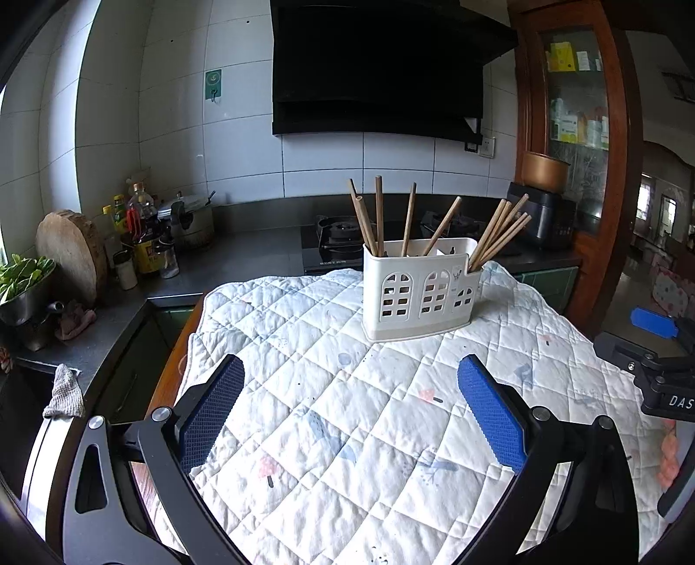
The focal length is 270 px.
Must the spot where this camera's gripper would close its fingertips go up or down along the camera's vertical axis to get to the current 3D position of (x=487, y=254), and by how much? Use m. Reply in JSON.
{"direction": "up", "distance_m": 0.078}

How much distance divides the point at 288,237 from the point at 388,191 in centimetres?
48.8

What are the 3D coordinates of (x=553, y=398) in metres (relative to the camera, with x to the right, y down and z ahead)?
(0.293, 0.169, 0.277)

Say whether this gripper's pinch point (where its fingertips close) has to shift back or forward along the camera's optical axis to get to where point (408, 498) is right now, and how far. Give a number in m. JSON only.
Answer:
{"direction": "forward", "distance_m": 0.063}

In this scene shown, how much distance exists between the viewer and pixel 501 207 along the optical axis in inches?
11.81

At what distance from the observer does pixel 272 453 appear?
241 mm

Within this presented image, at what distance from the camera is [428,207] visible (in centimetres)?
116.2

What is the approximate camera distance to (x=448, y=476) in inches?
8.29

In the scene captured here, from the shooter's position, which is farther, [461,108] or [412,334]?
[461,108]

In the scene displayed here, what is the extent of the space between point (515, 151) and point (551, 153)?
0.218 m

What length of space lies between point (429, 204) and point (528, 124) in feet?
2.470

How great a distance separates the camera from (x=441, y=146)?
1064 mm

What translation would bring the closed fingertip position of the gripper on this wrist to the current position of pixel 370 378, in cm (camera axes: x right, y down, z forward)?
(2.7, 9.7, 21.6)

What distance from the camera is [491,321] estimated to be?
45.6cm

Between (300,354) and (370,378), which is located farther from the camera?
(300,354)

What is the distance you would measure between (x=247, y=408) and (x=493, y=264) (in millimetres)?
690

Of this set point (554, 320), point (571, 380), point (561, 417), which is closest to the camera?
point (561, 417)

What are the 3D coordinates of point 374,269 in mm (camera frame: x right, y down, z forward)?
(32, -16, 362)

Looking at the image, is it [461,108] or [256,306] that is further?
[461,108]

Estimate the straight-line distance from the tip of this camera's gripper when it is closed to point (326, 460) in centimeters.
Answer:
19.0

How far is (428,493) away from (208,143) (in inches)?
48.15

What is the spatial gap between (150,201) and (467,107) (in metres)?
1.285

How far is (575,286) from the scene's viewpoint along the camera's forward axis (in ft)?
2.915

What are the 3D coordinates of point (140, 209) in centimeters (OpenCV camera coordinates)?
(-65.0, -22.2, 61.4)

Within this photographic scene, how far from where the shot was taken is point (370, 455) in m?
0.242

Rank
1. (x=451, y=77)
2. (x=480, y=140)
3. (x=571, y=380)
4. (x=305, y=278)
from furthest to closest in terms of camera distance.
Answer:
(x=480, y=140) > (x=451, y=77) > (x=305, y=278) > (x=571, y=380)

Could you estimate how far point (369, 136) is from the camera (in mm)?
998
